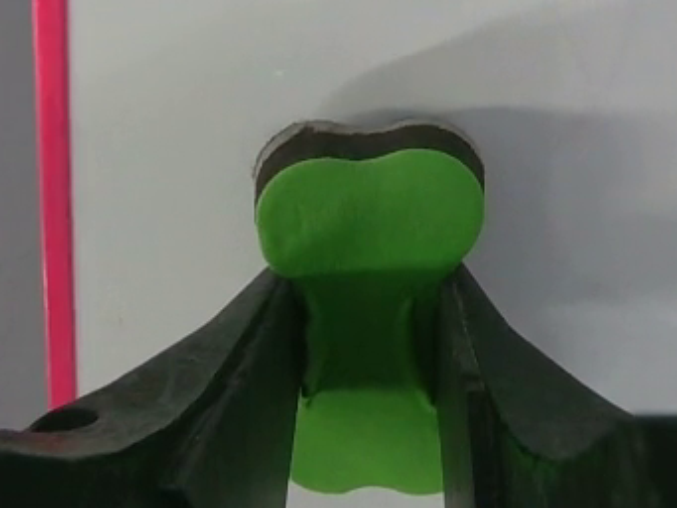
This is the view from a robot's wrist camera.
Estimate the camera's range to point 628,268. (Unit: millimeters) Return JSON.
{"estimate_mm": 132}
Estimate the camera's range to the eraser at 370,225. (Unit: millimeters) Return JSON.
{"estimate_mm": 122}
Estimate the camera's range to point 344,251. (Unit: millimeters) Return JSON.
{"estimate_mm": 124}
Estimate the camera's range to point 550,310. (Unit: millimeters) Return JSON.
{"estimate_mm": 137}
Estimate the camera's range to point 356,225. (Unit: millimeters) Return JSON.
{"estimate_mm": 122}
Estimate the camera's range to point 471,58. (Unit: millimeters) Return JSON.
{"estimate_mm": 120}
